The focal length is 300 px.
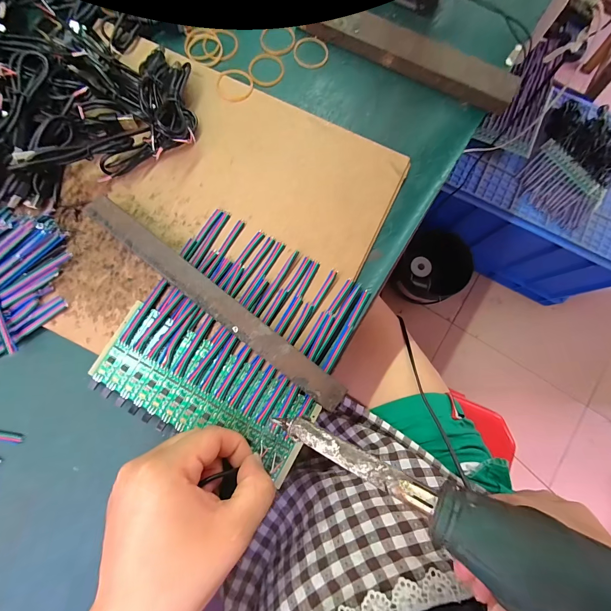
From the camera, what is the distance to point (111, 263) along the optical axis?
243 millimetres

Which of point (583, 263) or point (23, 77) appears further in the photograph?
point (583, 263)

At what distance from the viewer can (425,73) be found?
0.890 feet

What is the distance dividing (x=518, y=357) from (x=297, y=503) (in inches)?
41.72

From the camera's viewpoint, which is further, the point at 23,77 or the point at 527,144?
the point at 527,144

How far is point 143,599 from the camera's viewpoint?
142mm

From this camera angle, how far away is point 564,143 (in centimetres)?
74.5

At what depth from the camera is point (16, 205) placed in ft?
0.796

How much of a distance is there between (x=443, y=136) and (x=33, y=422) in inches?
16.08

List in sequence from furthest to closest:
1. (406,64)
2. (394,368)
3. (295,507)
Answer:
(394,368)
(295,507)
(406,64)

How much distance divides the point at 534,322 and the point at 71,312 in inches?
52.18

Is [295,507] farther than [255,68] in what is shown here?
Yes

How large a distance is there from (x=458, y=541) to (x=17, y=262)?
0.333m

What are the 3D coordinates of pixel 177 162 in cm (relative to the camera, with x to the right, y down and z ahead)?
(-10.9, -12.1, 25.8)

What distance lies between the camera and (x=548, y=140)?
75.4 cm

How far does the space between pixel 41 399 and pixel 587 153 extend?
111.3 centimetres

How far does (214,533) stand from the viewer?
0.156 meters

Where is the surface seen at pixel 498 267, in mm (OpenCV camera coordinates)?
(615, -122, 967)

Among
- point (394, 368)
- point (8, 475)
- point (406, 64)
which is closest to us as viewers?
point (8, 475)

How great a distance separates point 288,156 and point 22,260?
0.224m

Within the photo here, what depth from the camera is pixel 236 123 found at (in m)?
0.264

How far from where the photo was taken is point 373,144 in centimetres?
26.1

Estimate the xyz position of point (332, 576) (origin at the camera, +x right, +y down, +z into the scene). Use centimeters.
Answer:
(2.3, 23.3, 26.0)
